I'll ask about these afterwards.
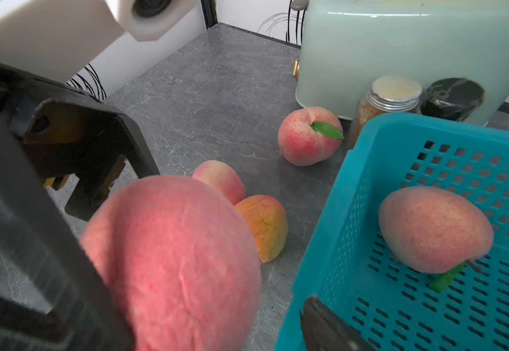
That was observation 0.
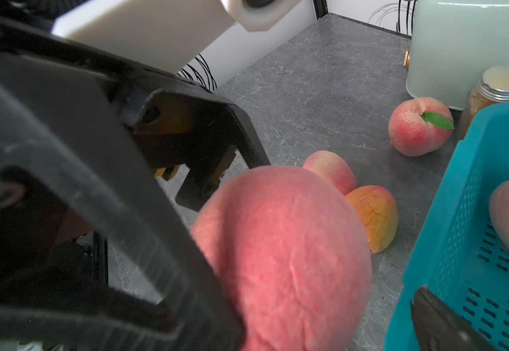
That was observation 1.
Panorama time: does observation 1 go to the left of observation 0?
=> yes
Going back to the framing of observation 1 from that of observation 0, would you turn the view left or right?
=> left
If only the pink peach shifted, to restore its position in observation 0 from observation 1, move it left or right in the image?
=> left
